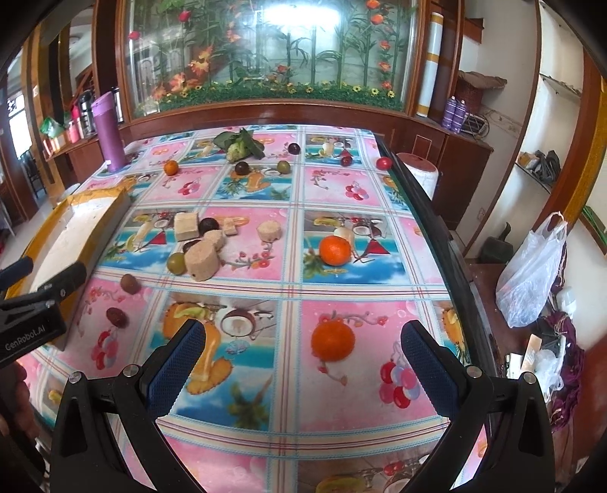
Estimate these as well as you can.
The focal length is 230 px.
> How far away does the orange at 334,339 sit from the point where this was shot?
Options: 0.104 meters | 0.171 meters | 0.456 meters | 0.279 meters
0.171 meters
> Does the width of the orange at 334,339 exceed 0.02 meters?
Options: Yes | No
Yes
